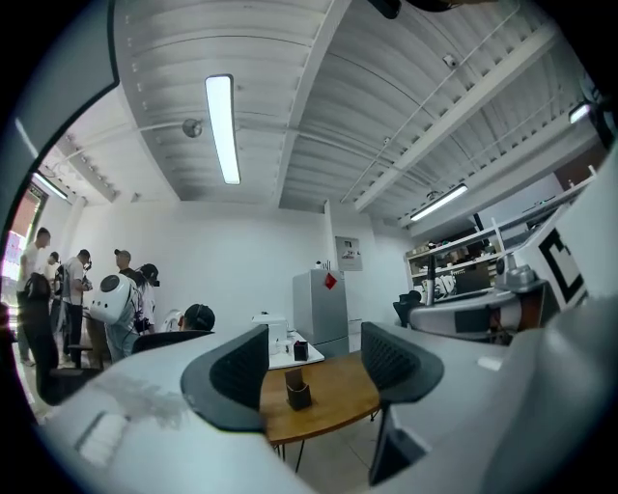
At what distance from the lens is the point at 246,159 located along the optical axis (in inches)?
62.43

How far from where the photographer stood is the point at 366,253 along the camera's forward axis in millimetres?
2389

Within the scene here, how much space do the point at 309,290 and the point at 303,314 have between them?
308mm

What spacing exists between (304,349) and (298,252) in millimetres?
1502

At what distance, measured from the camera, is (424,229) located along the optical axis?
2973 mm

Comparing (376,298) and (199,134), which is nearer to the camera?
(199,134)

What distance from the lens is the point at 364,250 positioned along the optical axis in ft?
7.844

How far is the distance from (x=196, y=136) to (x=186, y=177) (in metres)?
1.174

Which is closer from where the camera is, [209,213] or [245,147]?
[245,147]

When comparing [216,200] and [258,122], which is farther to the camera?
[216,200]

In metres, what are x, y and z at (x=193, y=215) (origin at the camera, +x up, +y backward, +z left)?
(0.533, -1.861, 1.827)

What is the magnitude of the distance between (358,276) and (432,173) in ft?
6.724

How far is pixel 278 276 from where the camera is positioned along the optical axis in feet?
6.619

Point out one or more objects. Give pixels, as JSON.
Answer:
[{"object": "pen holder", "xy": [296, 389]}]

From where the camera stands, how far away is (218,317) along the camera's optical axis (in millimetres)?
1602

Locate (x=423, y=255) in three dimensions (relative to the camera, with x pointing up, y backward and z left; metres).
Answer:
(-0.103, -2.494, -2.219)

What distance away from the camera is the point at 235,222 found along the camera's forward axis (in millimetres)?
2047

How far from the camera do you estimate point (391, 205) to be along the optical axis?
2704 mm
